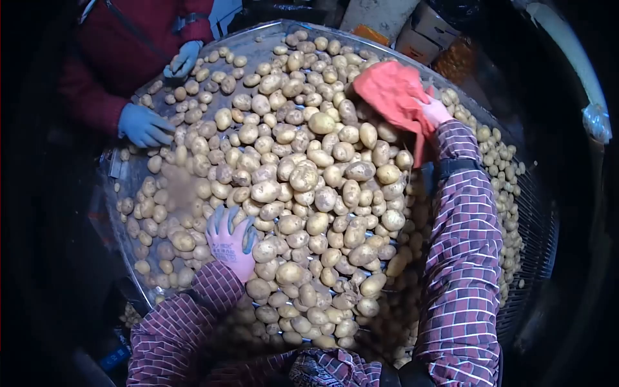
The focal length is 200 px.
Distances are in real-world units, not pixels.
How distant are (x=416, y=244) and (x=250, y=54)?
695mm

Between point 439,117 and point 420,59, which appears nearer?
point 439,117

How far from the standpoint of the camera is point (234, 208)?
36.3 centimetres

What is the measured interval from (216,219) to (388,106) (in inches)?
15.44

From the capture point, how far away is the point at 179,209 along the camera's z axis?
0.398m

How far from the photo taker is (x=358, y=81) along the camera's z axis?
1.144ft

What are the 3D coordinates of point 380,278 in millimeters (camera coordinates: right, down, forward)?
(134, 186, 370)

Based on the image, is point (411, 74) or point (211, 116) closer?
point (411, 74)

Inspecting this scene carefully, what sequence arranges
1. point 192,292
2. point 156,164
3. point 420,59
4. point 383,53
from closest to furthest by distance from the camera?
point 192,292, point 156,164, point 383,53, point 420,59

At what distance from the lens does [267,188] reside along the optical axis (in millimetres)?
342

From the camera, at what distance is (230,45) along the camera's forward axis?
45.6 cm

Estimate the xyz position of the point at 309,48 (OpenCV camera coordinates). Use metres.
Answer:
(-0.020, -0.402, 0.459)

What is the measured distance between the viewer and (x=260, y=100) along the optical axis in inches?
16.47

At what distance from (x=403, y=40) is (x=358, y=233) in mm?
1460

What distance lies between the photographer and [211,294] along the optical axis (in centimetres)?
28.0

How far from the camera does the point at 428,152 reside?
0.372 m

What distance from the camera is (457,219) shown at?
0.226 m

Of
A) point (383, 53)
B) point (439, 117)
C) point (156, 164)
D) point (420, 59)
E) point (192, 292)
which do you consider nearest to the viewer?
point (192, 292)

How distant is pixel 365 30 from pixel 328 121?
0.773 metres

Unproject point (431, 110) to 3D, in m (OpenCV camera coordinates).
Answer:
(0.231, -0.157, 0.325)

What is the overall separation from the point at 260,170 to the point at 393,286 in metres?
0.386

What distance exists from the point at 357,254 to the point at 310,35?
0.628 m
